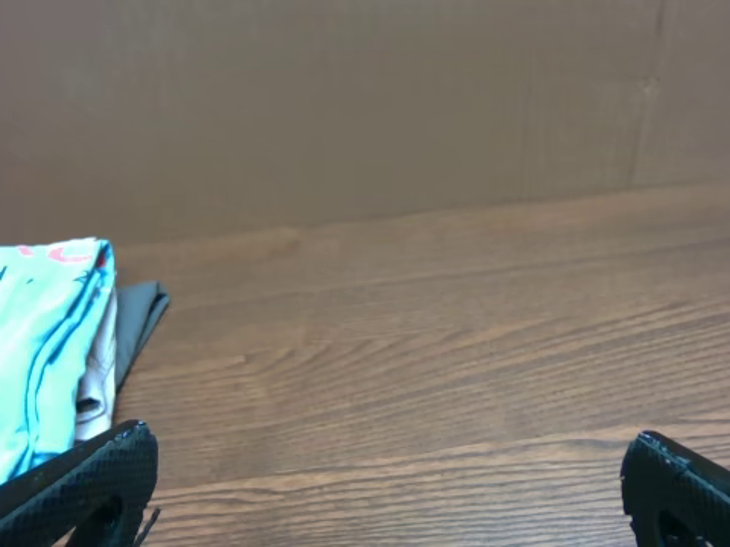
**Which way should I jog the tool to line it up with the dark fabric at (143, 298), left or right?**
Left

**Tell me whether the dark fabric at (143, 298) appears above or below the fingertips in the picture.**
Above

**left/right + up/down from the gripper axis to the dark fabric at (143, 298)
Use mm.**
Left 224 millimeters; down 139 millimeters

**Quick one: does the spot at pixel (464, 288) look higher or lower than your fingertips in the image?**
Higher

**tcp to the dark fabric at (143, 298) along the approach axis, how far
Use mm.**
313 millimeters

